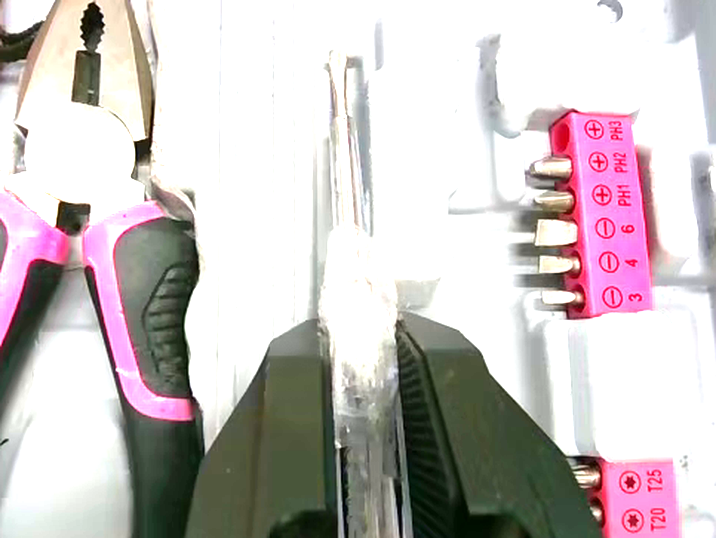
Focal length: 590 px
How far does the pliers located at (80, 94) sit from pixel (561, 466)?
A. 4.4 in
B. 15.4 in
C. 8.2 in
A
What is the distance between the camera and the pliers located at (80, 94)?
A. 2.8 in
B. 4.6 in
B
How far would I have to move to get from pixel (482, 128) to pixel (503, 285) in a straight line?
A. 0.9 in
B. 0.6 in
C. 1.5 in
C
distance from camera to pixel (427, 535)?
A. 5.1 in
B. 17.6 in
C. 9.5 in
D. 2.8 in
D
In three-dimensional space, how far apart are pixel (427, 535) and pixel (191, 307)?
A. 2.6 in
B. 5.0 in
A
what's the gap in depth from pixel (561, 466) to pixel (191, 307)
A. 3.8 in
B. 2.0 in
B
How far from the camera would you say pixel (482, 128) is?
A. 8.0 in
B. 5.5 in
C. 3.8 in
B
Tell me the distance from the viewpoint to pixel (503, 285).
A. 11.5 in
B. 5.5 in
B
